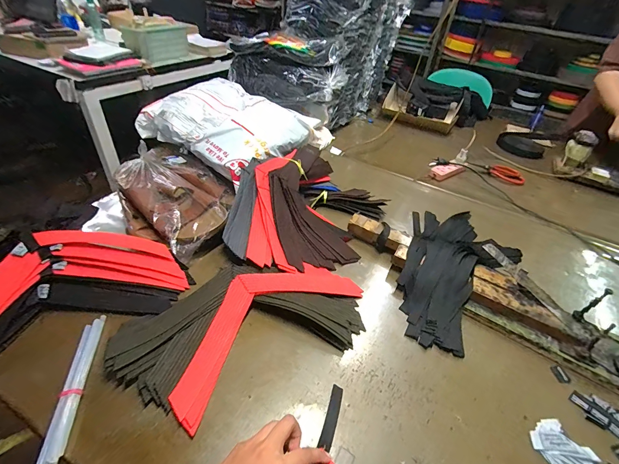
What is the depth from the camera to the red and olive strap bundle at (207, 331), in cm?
48.0
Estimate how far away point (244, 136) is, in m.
0.692
